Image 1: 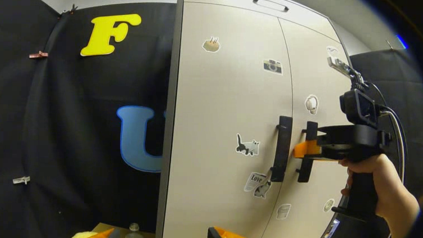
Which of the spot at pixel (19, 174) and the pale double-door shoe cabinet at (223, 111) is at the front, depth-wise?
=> pale double-door shoe cabinet at (223, 111)
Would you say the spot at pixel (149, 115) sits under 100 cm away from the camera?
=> Yes
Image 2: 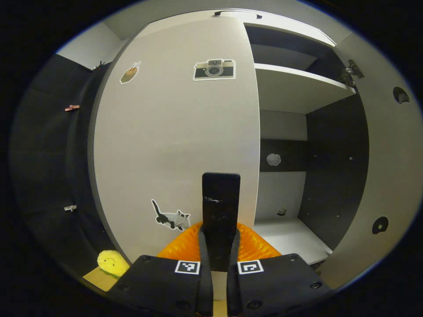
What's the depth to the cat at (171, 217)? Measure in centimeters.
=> 15.9
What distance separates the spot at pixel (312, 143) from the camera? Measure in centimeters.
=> 37.6
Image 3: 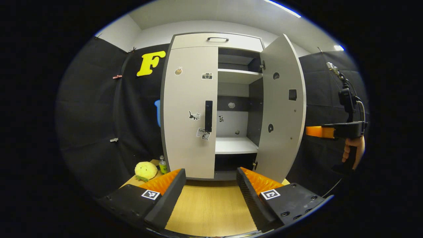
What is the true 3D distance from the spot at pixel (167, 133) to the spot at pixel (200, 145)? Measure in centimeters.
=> 17.5
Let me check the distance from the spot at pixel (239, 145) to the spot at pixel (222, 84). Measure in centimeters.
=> 51.7
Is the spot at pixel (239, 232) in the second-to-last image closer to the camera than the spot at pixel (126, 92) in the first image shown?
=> Yes
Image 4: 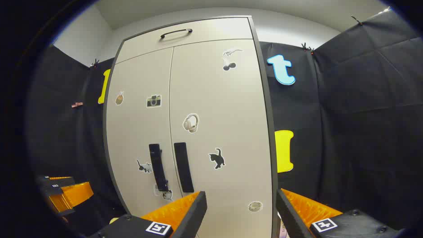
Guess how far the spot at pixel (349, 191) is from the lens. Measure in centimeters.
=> 50.0
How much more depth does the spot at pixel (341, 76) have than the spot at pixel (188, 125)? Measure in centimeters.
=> 28.0
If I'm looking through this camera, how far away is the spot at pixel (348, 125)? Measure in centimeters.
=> 60.3
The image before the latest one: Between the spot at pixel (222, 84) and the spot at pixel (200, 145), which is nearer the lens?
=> spot at pixel (200, 145)
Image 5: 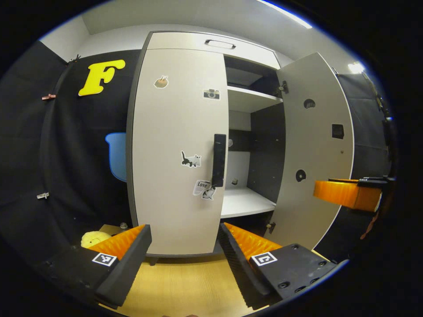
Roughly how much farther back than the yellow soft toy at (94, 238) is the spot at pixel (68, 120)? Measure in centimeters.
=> 12.3
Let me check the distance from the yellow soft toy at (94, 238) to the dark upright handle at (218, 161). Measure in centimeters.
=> 66.1
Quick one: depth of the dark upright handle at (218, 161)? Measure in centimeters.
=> 34.3
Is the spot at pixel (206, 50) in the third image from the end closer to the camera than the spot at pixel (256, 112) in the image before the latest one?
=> No
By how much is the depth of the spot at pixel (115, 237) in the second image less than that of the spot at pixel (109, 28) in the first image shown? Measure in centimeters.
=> 53.1
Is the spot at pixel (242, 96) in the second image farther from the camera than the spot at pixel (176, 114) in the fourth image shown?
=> No
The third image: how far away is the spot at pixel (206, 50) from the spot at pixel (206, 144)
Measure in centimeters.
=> 53.4
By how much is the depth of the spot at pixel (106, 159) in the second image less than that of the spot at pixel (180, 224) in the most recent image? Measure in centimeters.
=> 20.8
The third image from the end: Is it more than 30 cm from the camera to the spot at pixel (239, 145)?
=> Yes
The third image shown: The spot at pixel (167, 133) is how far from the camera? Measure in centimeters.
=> 48.7
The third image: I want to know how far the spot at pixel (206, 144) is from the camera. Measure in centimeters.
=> 49.1
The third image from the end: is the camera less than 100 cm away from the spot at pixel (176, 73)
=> Yes
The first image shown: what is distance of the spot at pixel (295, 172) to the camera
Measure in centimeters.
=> 37.1
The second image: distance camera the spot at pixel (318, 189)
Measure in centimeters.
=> 33.4
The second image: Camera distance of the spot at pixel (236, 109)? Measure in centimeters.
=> 14.0
